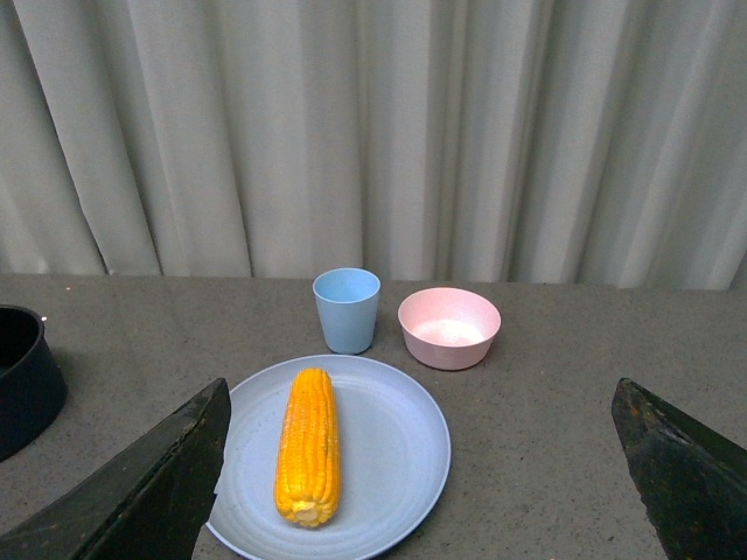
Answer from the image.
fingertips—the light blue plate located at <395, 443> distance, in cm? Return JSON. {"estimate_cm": 35.4}
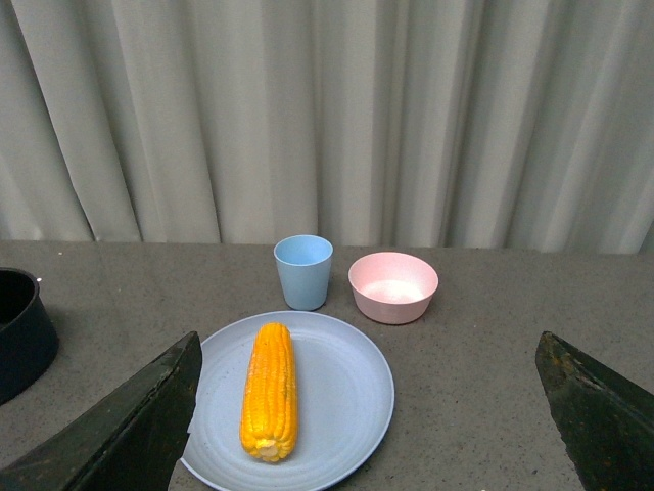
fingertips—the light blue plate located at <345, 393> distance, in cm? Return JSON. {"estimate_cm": 35.0}
